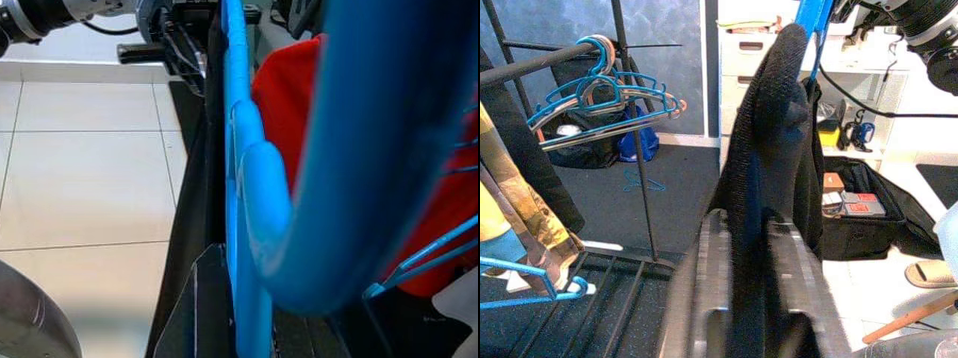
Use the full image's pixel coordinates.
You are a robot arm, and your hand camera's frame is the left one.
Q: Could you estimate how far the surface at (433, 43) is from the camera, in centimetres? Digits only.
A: 4.3
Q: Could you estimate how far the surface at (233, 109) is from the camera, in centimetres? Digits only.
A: 9.1
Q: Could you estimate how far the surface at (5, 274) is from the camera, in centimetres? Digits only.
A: 49.7
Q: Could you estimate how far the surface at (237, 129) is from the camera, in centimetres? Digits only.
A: 8.4
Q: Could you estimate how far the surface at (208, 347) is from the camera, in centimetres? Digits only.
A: 6.8
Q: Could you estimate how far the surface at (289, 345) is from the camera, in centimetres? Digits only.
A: 6.8
